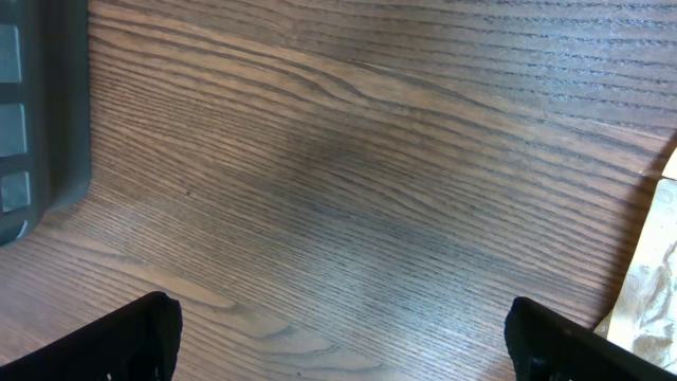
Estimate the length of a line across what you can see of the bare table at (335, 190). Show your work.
Physical size ≈ 31.7 cm
Edge pixels: (91, 190), (637, 190)
Size in the image = 637 - 91 = 546 px
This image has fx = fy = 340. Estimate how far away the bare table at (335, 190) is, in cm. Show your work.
Depth = focal length × physical size / size in the image = 340 × 31.7 / 546 = 19.7 cm
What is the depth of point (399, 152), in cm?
17.2
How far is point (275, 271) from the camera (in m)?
0.213
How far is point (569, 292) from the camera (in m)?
0.166
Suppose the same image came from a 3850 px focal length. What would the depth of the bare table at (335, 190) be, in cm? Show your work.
Depth = focal length × physical size / size in the image = 3850 × 31.7 / 546 = 223.5 cm
